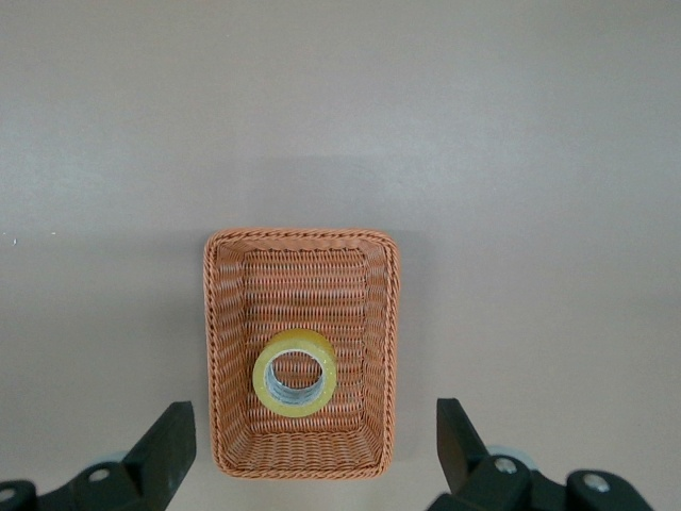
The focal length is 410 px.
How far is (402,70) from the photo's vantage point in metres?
0.536

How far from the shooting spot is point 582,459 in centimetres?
61.7

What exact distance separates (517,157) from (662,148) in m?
0.195

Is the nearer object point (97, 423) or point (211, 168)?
point (211, 168)

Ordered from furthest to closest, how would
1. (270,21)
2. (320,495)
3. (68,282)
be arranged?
(320,495) > (68,282) > (270,21)

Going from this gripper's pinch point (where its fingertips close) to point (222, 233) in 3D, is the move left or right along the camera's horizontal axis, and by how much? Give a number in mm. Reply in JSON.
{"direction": "left", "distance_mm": 141}

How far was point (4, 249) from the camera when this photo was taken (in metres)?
0.572

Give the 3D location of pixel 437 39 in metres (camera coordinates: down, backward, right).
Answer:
(-0.282, -0.530, 0.123)

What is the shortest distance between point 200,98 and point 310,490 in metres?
0.590

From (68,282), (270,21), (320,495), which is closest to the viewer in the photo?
(270,21)

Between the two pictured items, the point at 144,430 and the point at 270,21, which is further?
the point at 144,430

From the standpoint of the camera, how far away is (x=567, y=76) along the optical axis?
536mm

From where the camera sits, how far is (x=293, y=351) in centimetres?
59.3

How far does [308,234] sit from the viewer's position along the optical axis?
20.26 inches

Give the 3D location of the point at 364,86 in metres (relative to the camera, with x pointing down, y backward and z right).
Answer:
(-0.224, -0.539, 0.028)

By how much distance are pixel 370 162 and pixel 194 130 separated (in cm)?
24.0

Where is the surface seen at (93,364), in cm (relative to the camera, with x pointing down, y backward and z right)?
(15.7, -59.6, -36.5)

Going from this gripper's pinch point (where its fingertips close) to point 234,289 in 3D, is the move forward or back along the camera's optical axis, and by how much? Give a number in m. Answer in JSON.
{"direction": "forward", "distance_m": 0.402}

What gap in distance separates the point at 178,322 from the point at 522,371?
504 mm

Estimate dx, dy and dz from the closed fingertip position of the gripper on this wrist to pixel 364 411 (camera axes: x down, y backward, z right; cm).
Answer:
(16.7, -43.9, 4.2)

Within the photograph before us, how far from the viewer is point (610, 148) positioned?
21.62 inches

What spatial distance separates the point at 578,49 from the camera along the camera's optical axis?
1.742ft

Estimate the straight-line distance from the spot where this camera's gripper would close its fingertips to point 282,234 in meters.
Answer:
0.368

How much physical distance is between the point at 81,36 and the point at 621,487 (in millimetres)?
687

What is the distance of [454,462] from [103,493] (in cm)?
9.4

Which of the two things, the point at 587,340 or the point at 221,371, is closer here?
the point at 221,371

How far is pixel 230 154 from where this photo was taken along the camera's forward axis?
55.3cm
